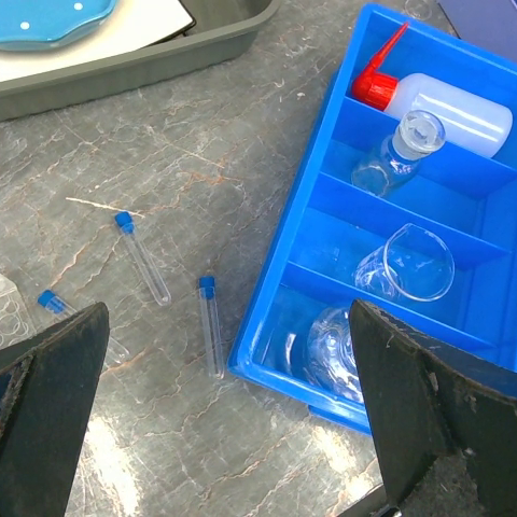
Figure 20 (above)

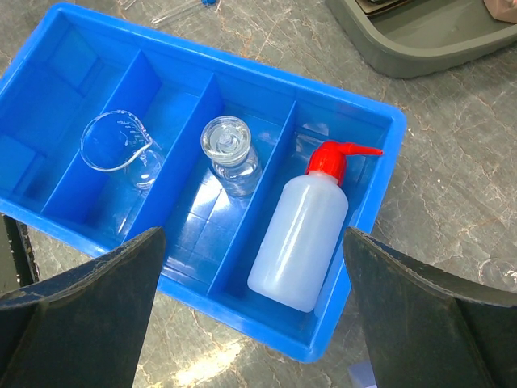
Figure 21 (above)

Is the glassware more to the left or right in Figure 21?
Left
